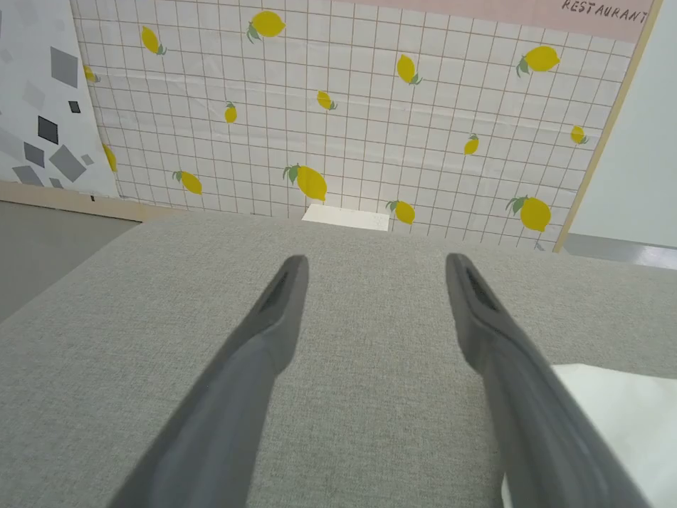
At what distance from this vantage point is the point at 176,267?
1.132 ft

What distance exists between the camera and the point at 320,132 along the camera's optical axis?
2.726 feet

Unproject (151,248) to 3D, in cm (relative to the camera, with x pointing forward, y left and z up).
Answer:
(37.9, 19.6, 0.7)

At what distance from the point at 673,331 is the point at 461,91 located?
0.614 metres

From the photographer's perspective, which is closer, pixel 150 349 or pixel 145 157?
pixel 150 349

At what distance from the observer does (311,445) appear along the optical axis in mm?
198

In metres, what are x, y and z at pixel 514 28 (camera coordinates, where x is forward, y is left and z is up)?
(0.647, -0.347, 0.448)

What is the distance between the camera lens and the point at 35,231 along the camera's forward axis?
1004mm

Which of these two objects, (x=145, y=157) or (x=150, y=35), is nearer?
(x=150, y=35)

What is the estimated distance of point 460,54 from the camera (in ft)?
2.262

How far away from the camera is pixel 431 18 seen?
66.6cm

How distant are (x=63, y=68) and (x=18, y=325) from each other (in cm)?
84.8

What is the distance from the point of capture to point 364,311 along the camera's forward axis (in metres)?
0.291

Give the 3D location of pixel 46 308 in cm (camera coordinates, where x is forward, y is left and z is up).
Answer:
(29.4, 23.8, -4.5)

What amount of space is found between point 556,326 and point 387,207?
653 millimetres

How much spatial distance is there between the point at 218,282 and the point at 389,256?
16.9 centimetres

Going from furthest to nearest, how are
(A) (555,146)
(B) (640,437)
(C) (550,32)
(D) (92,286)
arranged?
1. (A) (555,146)
2. (C) (550,32)
3. (D) (92,286)
4. (B) (640,437)

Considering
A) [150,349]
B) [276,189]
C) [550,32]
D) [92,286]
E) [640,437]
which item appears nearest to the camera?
[640,437]

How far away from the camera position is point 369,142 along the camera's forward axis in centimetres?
82.2

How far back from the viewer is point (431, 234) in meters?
0.918

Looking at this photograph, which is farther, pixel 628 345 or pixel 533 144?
pixel 533 144

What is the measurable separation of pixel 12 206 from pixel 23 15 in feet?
1.969

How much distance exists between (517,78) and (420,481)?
0.779 metres
